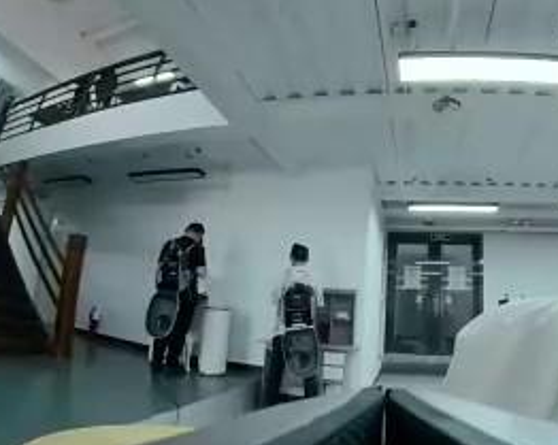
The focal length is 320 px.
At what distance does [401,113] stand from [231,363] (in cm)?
337.1

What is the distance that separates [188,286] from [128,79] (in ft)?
10.035

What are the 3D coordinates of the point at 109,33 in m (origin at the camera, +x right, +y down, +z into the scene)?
(-3.885, -4.008, 6.425)

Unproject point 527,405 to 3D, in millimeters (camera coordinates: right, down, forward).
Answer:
(152, 123, 146)

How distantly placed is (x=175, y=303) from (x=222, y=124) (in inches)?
69.46

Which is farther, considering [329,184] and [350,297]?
[329,184]

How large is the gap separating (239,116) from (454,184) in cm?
304.5

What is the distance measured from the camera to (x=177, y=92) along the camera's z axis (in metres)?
3.504

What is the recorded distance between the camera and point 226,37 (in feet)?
7.523

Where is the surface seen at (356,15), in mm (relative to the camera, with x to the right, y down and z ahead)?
(439, -1379, 1863)

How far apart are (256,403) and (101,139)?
3482mm

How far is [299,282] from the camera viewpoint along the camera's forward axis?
111.63 inches

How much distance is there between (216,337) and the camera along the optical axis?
3445 millimetres

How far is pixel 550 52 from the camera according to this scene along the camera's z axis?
154.5cm

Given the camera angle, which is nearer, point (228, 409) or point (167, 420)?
point (167, 420)

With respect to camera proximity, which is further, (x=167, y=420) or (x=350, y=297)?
(x=350, y=297)

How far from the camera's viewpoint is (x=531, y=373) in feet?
0.494

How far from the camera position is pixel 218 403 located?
2.636 m

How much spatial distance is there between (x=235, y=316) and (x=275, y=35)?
119.37 inches

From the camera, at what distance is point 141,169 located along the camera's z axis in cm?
479.6

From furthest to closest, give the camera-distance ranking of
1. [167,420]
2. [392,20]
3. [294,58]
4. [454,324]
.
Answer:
1. [454,324]
2. [294,58]
3. [167,420]
4. [392,20]

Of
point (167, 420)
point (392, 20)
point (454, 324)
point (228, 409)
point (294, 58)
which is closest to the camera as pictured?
point (392, 20)

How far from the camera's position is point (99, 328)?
4.682 metres
